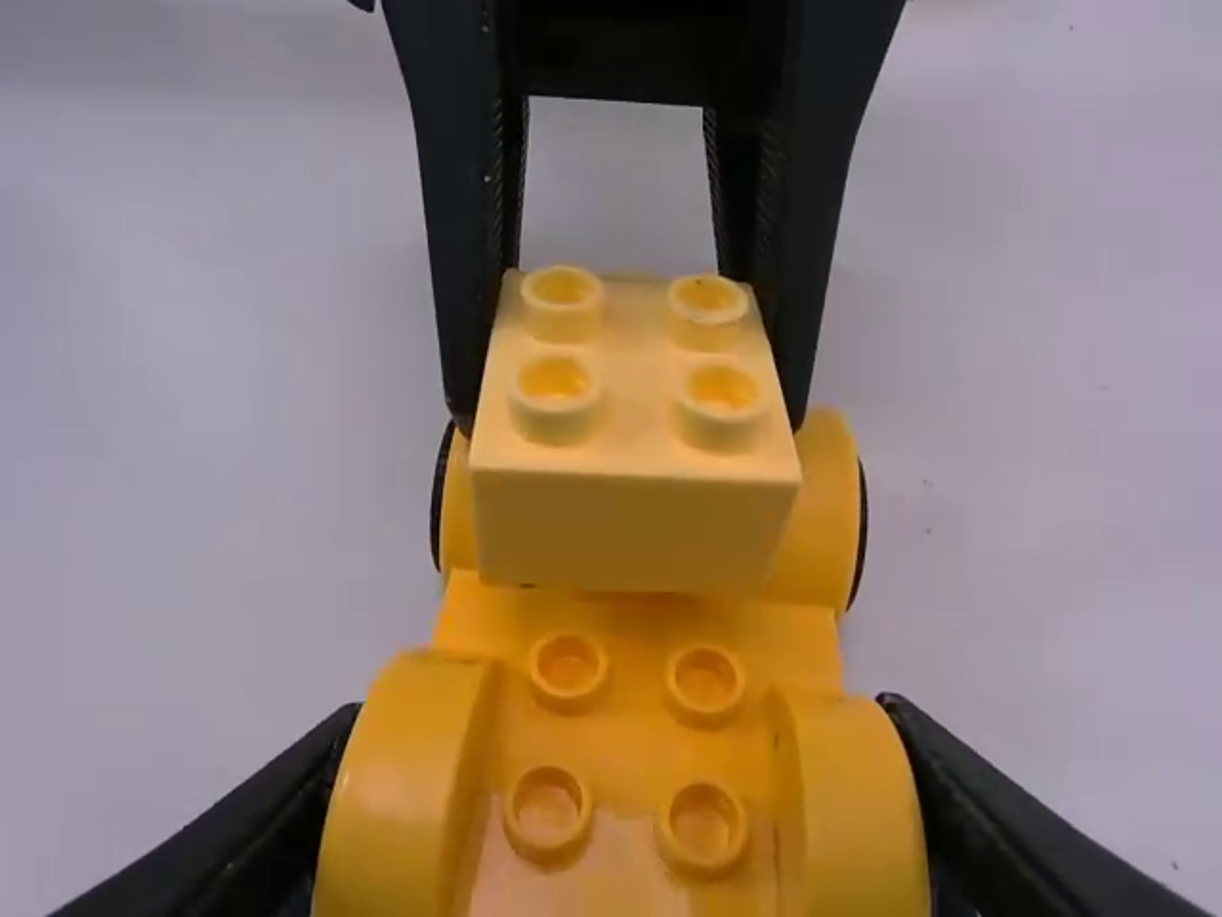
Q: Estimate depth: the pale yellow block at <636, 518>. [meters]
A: Estimated at 0.080 m.
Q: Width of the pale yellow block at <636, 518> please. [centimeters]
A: Looks like 3.4 cm.
